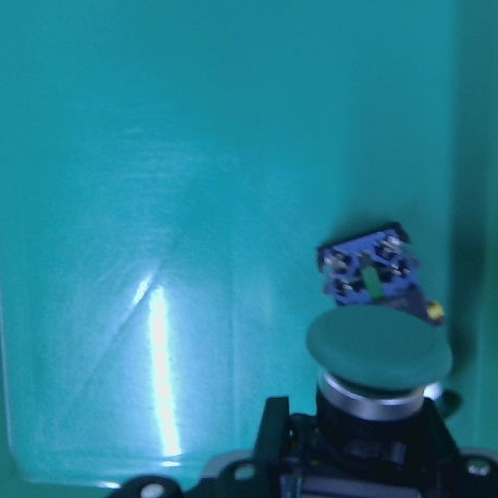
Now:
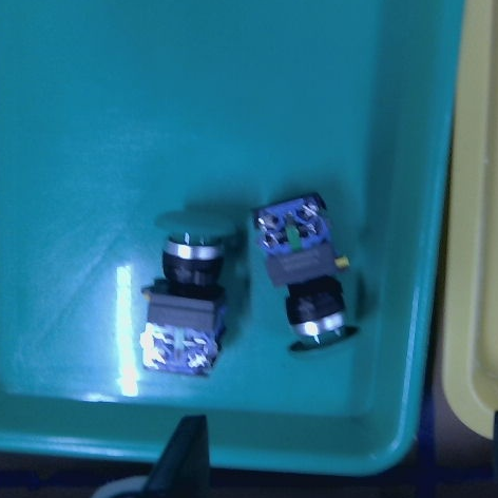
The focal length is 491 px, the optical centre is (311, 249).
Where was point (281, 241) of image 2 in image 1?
[356, 287]
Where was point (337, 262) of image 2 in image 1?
[429, 312]
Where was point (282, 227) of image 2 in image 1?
[356, 269]
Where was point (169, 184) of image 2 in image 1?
[208, 218]
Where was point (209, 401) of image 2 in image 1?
hidden
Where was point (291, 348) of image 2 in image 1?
hidden
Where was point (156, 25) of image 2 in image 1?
[182, 22]
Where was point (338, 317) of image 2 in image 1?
[439, 382]
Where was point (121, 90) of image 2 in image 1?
[144, 106]
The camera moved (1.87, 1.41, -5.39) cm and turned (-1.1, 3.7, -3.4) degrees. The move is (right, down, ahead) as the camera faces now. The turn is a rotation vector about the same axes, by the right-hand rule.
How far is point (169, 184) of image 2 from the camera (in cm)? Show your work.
Match in image 1: (208, 218)
Lens distortion: small
Without the rotation = (208, 218) rotated by (1.1, -3.7, 3.4) degrees = (177, 201)
Shift in y = 201 - 184 = 17 px
Pixels from centre = 201 - 249 = -48 px
Depth = (focal length * move down - pixels from centre * move ahead) / shift = (491 * 1.41 - (-48) * (-5.39)) / 17 = (692.31 - 258.72) / 17 = 433.59 / 17 = 25.5 cm
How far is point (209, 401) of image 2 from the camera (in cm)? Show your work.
Match in image 1: hidden, so can't triangulate
Depth ≈ 26.9 cm
